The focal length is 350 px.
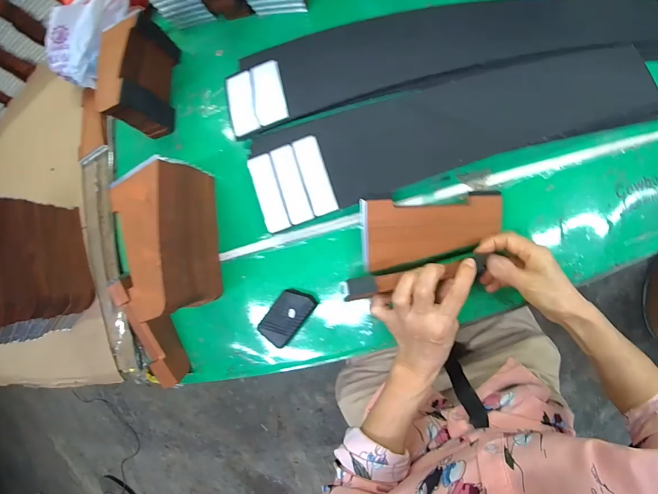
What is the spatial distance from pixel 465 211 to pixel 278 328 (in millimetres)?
248

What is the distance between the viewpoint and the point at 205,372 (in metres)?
0.438

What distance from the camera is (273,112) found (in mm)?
399

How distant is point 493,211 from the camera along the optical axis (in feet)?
1.123

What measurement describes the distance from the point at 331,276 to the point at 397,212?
0.353 feet

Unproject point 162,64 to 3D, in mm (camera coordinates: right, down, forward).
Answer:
(-267, -263, 431)

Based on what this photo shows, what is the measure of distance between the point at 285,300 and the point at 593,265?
374 mm

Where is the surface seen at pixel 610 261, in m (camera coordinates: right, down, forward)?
(0.346, 0.027, 0.328)

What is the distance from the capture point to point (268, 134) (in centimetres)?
40.0

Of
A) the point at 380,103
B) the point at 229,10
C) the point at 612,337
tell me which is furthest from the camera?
the point at 229,10

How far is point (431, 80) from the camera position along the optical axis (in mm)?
359

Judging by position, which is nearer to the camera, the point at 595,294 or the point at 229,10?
the point at 229,10

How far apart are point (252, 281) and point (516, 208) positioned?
0.327 m

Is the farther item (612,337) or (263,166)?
(263,166)

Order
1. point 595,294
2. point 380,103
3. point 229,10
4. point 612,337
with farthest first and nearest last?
point 595,294 > point 229,10 > point 380,103 > point 612,337

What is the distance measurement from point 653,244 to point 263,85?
560 mm

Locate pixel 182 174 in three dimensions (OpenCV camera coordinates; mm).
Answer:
(-168, -77, 362)

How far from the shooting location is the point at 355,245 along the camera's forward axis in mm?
399

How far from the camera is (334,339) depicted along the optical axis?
1.302 feet

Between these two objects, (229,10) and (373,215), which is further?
(229,10)

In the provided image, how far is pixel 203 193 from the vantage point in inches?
16.01

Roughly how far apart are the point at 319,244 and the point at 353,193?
7.3cm

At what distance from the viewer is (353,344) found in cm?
39.4
